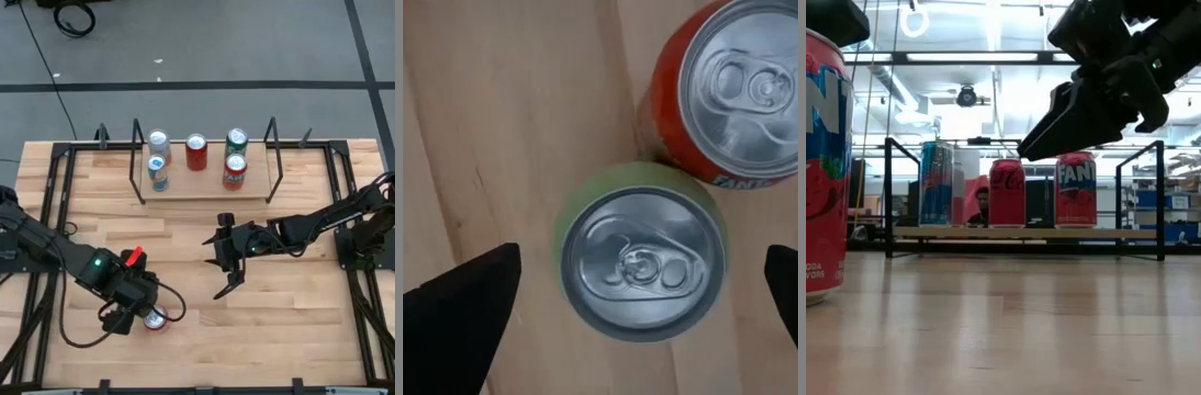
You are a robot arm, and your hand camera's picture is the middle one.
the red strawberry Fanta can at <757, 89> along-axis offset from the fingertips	1.5 cm.
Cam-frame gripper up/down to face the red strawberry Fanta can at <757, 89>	Up.
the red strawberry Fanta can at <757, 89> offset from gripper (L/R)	Right: 3.3 cm.
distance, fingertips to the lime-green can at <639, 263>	0.6 cm.
